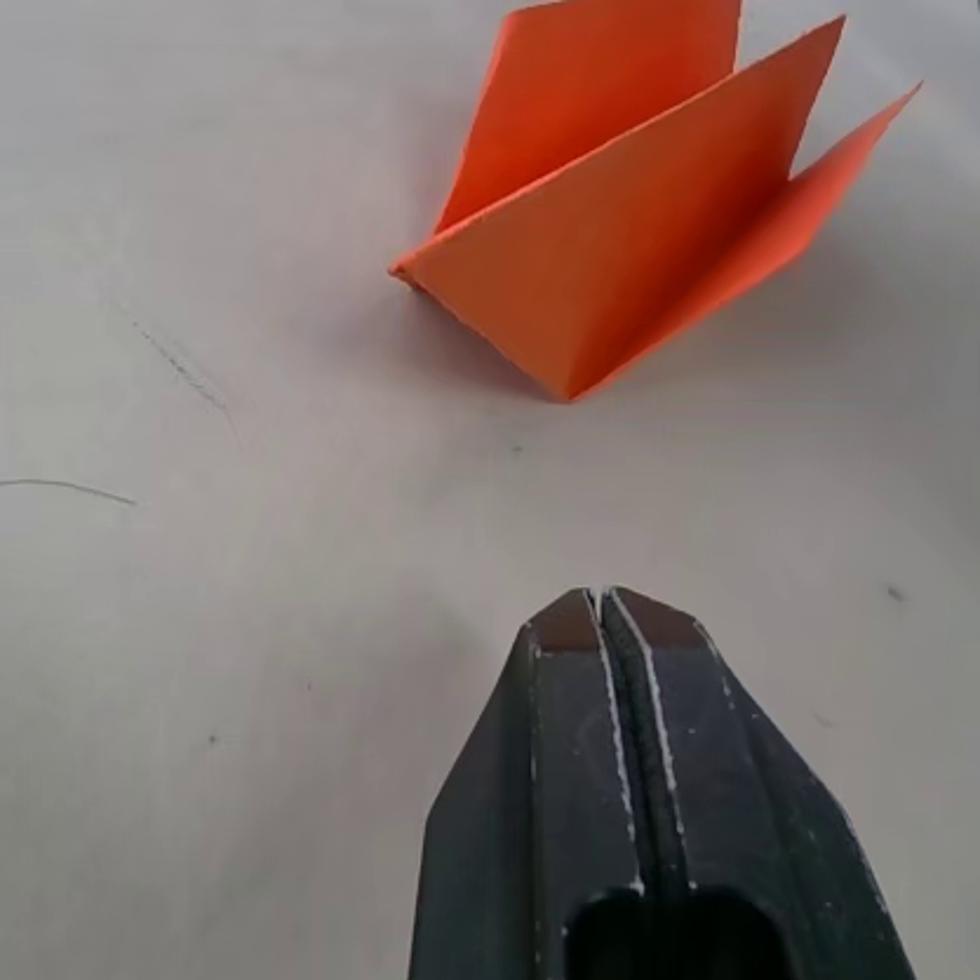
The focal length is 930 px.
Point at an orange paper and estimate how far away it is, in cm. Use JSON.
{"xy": [628, 193], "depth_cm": 13.3}
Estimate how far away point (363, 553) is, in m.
0.121
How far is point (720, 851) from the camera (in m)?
0.060
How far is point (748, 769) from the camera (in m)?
0.066
